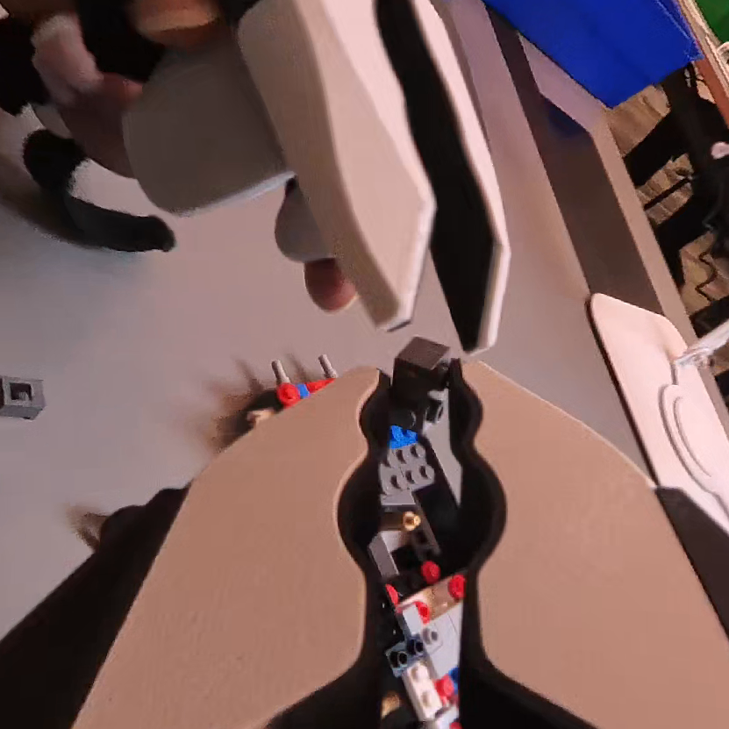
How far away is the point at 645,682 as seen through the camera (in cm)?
6.5

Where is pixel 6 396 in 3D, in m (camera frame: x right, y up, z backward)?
(-0.086, -0.009, -0.181)

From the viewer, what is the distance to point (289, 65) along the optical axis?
0.119 meters

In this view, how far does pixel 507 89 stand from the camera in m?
0.577

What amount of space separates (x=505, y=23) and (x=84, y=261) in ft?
1.801

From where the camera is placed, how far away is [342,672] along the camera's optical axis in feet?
0.225

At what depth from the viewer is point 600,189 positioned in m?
0.632

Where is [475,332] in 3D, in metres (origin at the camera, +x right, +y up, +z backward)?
(0.024, 0.006, -0.148)

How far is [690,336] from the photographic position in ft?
2.043

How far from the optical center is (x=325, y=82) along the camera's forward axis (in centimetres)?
11.7

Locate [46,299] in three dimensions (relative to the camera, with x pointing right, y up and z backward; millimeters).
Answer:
(-89, 17, -211)

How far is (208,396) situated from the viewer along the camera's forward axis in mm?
232

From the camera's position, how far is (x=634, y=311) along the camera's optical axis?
21.15 inches
